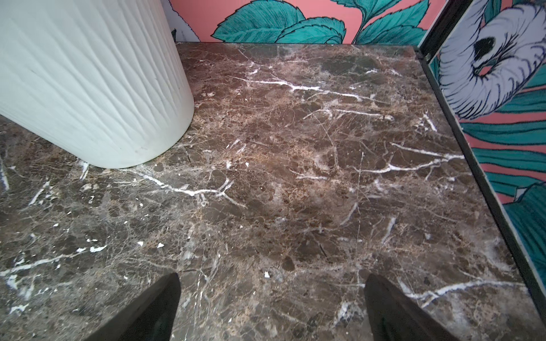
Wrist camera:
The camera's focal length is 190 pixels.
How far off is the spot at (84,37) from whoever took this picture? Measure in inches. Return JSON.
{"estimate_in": 7}
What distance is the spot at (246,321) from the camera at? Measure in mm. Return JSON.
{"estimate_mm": 222}
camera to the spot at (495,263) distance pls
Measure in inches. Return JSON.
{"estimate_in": 10}
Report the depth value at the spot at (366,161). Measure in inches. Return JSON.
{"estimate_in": 12}
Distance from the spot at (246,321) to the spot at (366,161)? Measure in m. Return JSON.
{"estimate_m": 0.27}
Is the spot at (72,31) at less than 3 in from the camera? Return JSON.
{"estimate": false}
